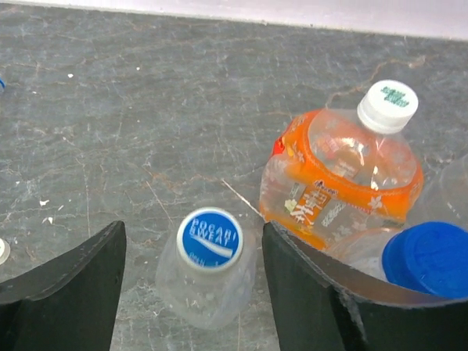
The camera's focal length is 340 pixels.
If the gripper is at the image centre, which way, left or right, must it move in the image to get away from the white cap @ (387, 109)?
Left.
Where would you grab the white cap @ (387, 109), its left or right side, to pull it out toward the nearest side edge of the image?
Right.
